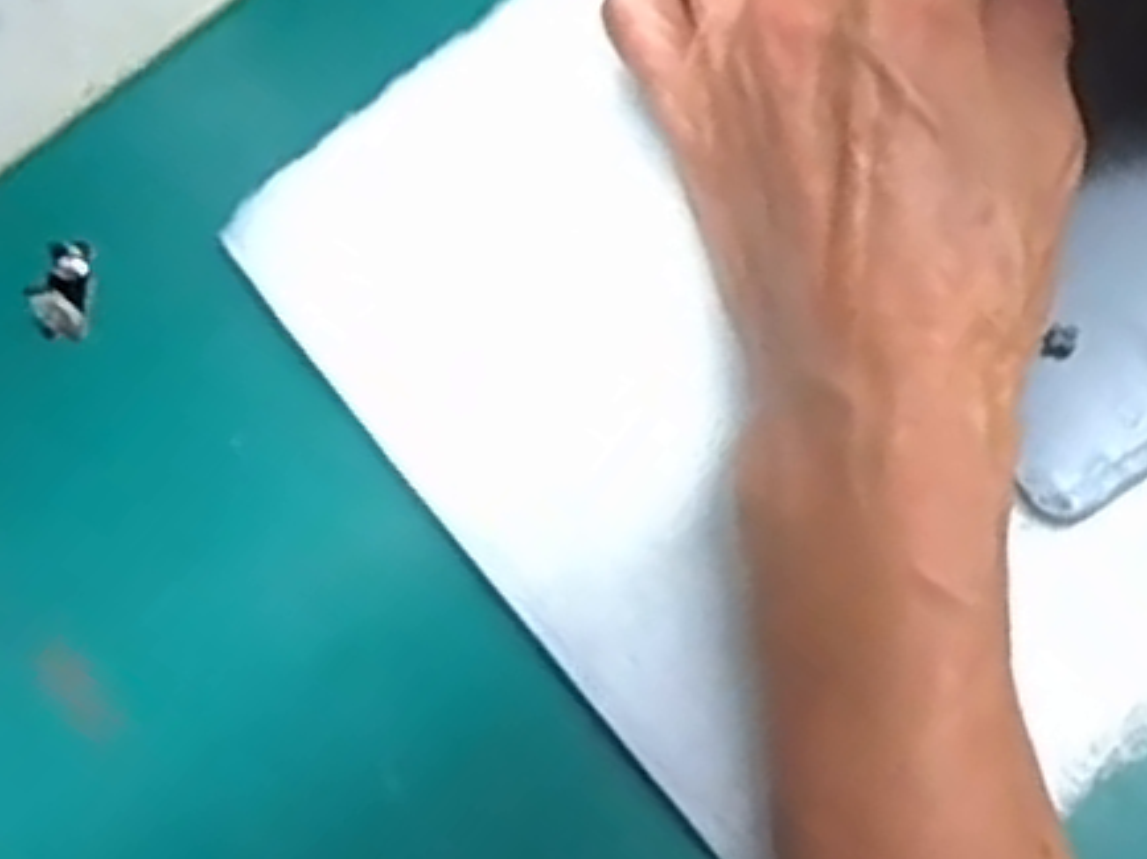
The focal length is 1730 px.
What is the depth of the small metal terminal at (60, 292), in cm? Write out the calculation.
Edges: (61, 242), (61, 340)
True span ~ 2.0 cm
Span in pixels = 340 - 242 = 98 px
Distance = focal length * true span / span in pixels = 1730 * 2.0 / 98 = 35.3 cm
